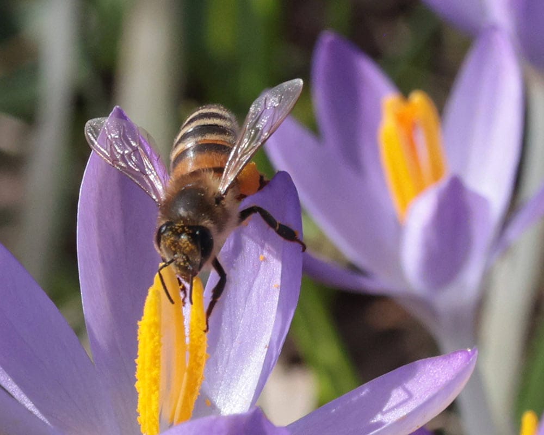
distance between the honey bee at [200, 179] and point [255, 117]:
6 millimetres
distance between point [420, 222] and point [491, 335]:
18 millimetres
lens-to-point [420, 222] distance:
99 millimetres
